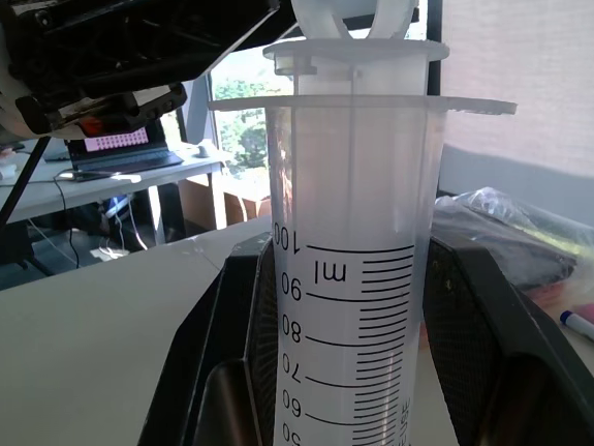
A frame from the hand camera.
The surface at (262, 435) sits 7 centimetres from the camera.
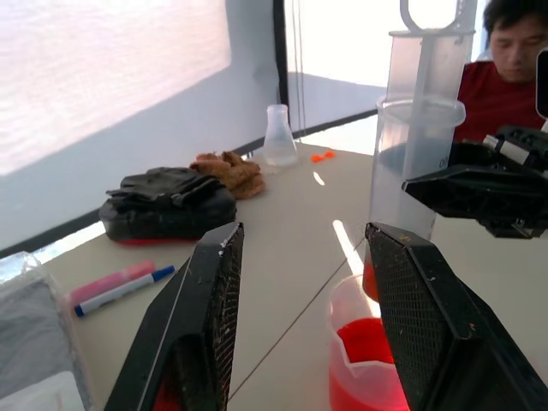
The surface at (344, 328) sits 28 centimetres from the camera.
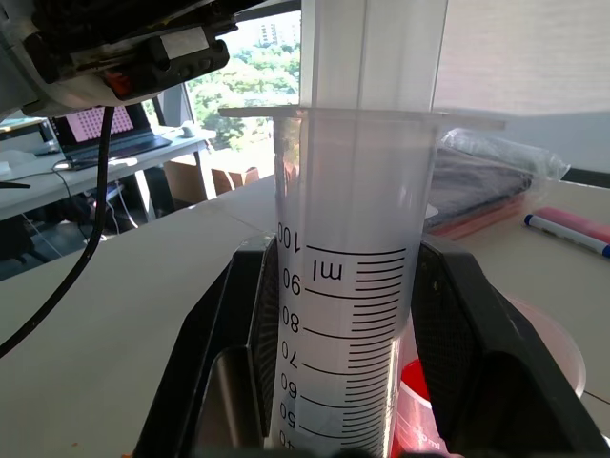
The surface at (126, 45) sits 11 centimetres from the camera.
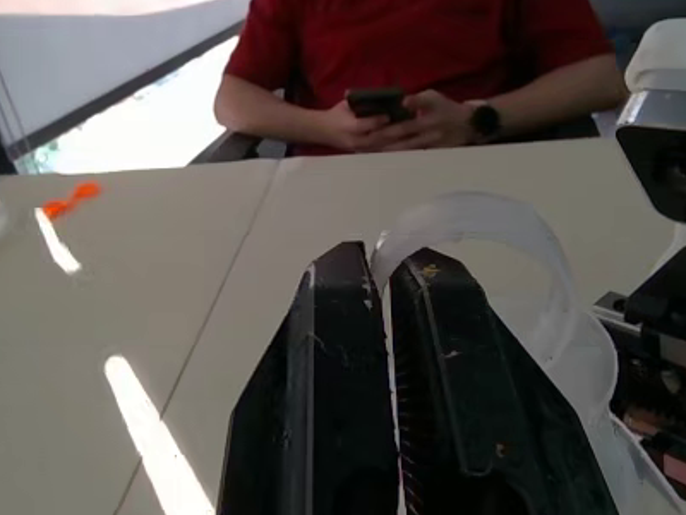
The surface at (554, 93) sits 100 centimetres from the camera.
